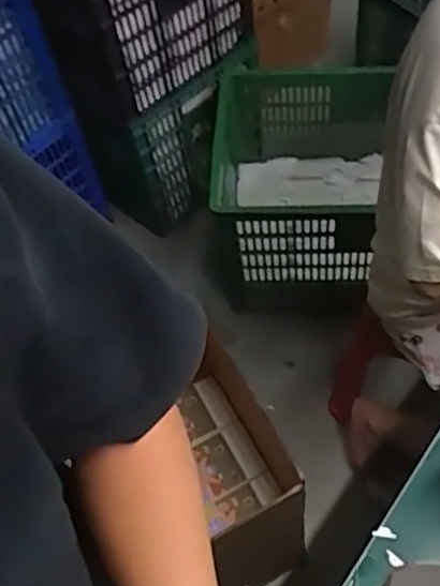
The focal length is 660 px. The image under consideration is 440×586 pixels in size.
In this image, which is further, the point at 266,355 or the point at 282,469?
the point at 266,355

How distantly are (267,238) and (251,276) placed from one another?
158 mm

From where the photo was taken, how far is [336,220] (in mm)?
1408

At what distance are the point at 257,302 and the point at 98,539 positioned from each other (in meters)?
1.271

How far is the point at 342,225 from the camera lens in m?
1.421

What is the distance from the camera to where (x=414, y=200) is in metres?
0.768

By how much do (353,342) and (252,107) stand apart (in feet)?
2.193

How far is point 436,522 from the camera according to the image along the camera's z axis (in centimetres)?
67.7

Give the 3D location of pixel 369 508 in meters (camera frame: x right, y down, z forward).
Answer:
(0.336, 0.484, 1.411)

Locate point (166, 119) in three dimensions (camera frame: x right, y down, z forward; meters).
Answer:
(-0.121, -0.415, 1.641)

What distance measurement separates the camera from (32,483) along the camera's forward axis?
0.350 meters

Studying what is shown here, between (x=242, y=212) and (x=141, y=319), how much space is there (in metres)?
1.045

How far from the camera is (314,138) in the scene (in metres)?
1.884

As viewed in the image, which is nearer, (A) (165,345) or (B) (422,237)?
(A) (165,345)

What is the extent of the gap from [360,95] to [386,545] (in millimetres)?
1262

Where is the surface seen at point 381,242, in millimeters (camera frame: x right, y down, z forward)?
(263, -81, 1048)

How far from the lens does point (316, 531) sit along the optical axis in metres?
1.456

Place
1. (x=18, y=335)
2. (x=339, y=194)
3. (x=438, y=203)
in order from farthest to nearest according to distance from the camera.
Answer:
(x=339, y=194) → (x=438, y=203) → (x=18, y=335)

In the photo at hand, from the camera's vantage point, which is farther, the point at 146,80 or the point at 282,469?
the point at 146,80

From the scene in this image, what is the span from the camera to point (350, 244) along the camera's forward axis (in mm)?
1468

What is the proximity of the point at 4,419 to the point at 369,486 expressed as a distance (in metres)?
1.249

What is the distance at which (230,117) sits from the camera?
1.747m

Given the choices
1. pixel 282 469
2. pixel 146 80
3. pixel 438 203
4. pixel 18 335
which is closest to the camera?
pixel 18 335
